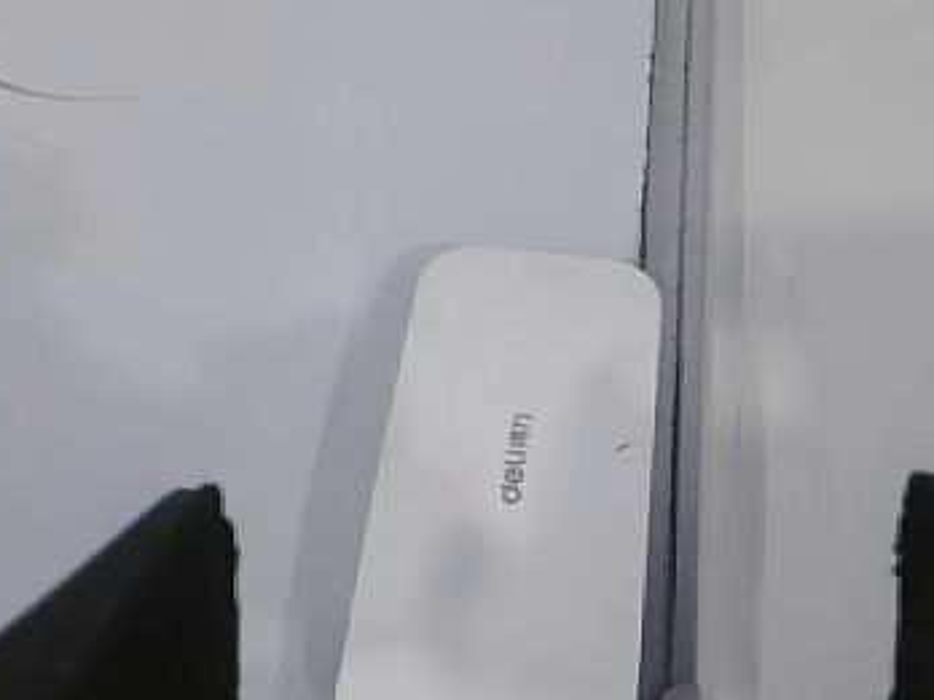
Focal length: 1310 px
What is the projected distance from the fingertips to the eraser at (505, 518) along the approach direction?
Around 0.139 meters.
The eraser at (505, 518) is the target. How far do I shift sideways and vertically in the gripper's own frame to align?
Left: 0.010 meters, then down: 0.089 meters.
